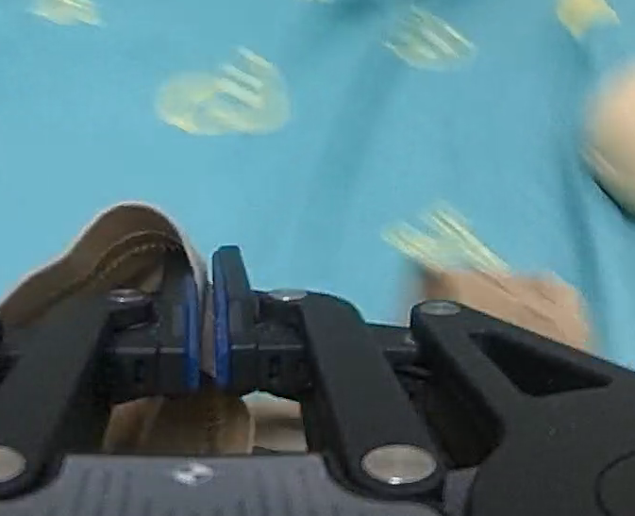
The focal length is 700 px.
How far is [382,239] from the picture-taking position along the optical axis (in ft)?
1.123

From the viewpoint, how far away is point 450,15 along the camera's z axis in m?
0.520

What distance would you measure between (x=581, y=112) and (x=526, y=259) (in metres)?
0.142

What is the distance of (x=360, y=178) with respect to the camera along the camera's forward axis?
1.227ft

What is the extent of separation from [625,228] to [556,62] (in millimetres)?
172

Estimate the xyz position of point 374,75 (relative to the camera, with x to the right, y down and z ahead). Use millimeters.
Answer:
(38, -116, 442)

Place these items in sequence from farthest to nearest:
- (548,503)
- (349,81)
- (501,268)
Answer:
(349,81) → (501,268) → (548,503)

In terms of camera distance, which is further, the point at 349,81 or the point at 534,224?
the point at 349,81

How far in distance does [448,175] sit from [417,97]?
0.258ft

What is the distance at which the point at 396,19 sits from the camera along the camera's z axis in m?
0.499

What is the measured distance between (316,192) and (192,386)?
26.9 centimetres

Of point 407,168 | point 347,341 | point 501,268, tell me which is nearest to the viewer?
point 347,341

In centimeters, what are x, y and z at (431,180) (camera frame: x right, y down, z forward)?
(6.1, -4.0, 37.4)

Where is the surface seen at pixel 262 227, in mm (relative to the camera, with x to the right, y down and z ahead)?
(-27, -15, 343)

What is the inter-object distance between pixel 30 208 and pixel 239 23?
0.228 metres

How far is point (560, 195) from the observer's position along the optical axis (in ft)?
1.192

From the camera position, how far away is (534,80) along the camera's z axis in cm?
44.8

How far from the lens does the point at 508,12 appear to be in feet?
1.737

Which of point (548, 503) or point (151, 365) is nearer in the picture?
point (548, 503)

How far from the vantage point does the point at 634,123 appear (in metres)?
0.350

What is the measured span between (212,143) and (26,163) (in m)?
0.111

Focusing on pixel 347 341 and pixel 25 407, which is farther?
pixel 347 341

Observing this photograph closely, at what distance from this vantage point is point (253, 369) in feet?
0.316
